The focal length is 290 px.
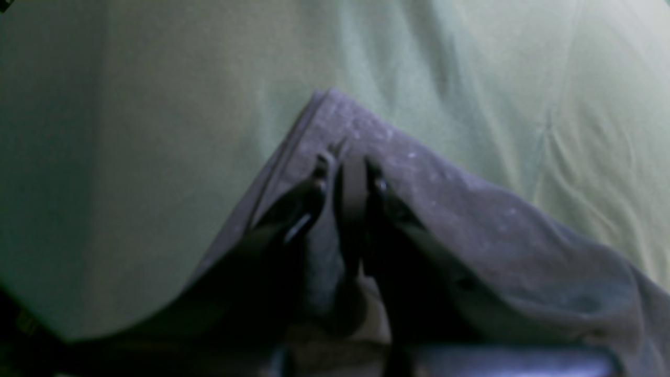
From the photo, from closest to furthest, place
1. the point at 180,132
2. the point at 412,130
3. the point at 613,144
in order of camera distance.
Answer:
the point at 180,132
the point at 412,130
the point at 613,144

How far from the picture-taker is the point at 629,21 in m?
0.265

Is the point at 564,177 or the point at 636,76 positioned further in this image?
the point at 636,76

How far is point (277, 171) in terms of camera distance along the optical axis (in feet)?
0.512

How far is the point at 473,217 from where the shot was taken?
0.166 meters

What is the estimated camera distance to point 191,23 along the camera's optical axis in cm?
17.3

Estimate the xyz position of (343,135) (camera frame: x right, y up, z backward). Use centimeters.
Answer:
(0.2, 3.2, -16.2)

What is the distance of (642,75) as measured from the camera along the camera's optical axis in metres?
0.248

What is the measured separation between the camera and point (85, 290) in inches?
4.98

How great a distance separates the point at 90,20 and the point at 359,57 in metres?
0.161

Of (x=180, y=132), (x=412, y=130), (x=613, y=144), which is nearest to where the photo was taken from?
(x=180, y=132)

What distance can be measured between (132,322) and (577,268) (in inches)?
9.61

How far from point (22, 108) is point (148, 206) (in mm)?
83

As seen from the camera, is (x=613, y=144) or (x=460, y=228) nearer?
(x=460, y=228)

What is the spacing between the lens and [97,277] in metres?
0.129

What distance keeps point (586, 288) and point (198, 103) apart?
25.5 centimetres

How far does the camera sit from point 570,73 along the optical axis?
228 mm

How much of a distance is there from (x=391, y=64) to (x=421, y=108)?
1.47 inches

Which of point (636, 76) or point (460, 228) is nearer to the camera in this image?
point (460, 228)

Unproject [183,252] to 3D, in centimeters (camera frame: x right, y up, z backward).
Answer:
(-7.7, -3.0, -13.9)

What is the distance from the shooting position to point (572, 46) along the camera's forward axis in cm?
23.8

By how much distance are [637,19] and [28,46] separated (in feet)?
1.584

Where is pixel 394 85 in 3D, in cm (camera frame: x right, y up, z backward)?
(3.7, 7.2, -19.1)
